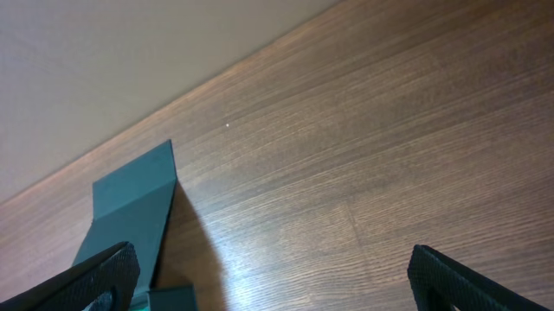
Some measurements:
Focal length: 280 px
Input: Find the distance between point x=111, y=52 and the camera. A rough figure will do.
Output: ~40 cm
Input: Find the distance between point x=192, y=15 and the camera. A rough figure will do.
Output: ~39 cm
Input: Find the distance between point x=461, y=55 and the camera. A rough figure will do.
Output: ~34 cm
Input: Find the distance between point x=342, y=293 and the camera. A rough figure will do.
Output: ~31 cm
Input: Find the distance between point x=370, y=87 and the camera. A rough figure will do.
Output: ~37 cm
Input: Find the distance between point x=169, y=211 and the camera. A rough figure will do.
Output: ~45 cm
